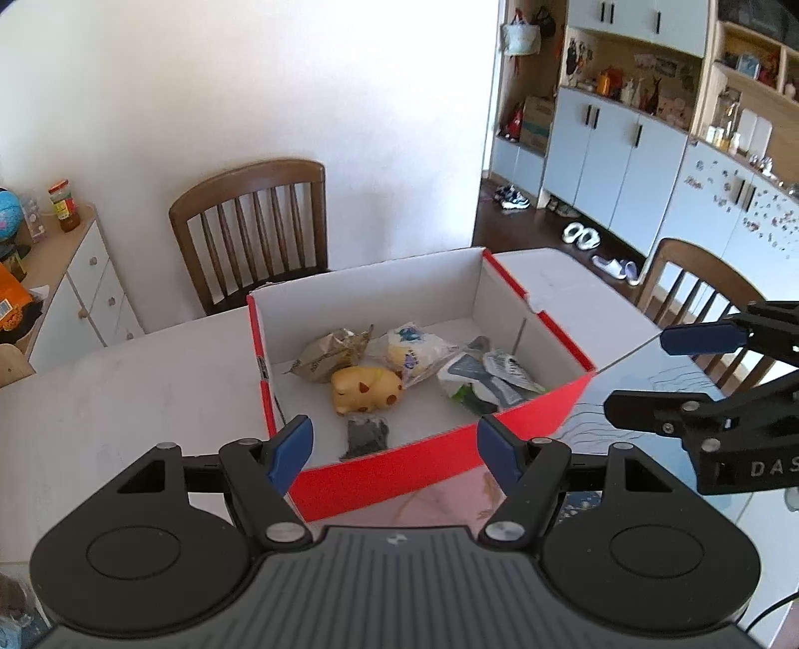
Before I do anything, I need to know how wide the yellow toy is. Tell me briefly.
Something like 4.5 cm.
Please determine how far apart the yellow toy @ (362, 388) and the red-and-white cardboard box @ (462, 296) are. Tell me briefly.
19.0 cm
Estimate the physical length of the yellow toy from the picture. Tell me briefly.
About 6.9 cm, I think.
